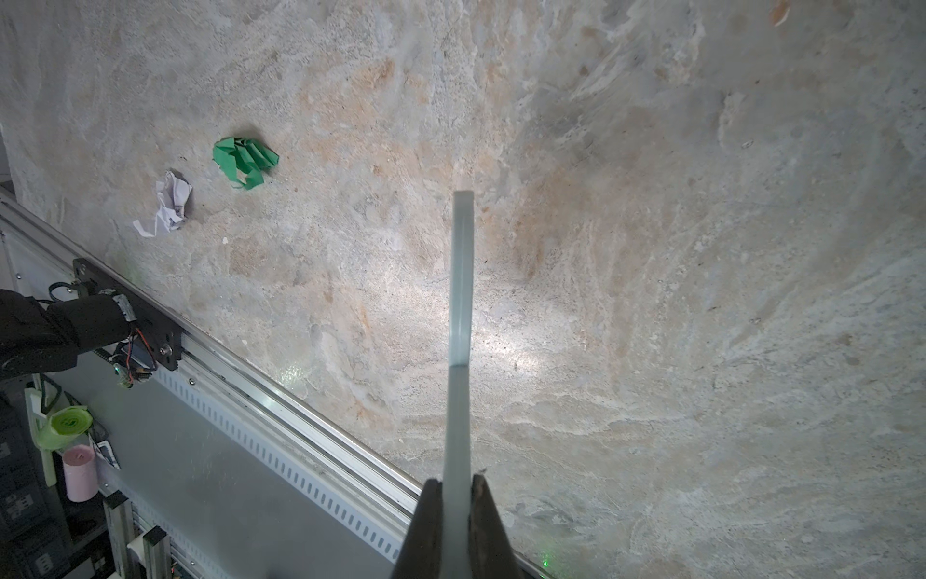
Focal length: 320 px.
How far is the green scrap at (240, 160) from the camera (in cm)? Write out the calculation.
Real span ≈ 4.0 cm
Edges: (227, 177), (256, 140)
Span in pixels = sqrt((256 - 227)^2 + (177 - 140)^2) = 47 px
Distance = focal length * real span / span in pixels = 320 * 4.0 / 47 = 27.2 cm
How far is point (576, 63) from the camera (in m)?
0.19
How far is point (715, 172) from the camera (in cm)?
18.3
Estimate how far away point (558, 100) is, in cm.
20.0
